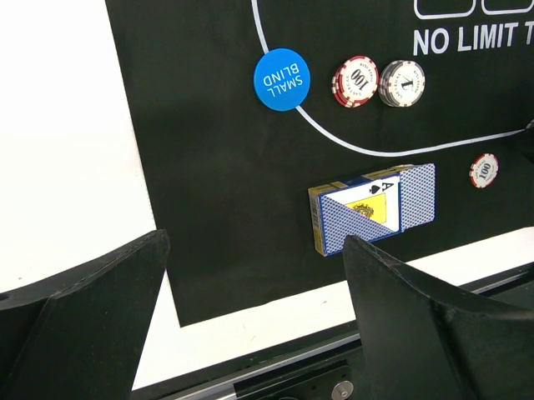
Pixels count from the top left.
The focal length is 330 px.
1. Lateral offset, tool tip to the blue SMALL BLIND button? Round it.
right: 2cm
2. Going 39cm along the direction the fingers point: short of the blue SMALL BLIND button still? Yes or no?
no
